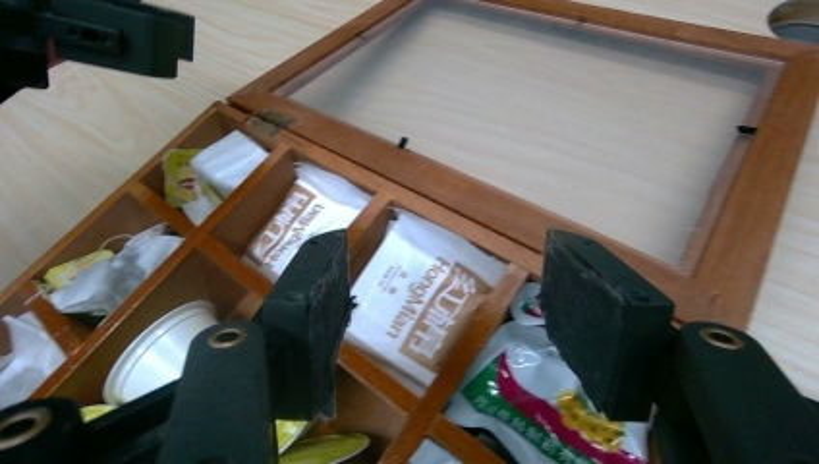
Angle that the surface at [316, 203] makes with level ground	4°
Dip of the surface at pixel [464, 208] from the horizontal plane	13°
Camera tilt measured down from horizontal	58°
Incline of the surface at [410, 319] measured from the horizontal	7°
